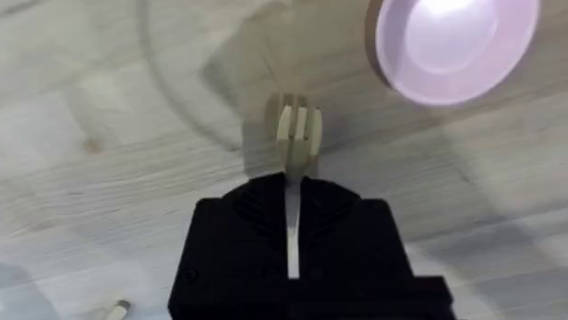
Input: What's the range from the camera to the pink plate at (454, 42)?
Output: About 0.177 meters
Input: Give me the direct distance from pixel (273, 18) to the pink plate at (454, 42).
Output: About 0.097 meters
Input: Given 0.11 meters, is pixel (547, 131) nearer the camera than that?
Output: No
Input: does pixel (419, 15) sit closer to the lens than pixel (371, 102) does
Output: Yes
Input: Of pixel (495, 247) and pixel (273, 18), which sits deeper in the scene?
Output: Pixel (495, 247)
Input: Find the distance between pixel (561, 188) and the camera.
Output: About 0.225 meters
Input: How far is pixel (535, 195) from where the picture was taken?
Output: About 0.228 meters
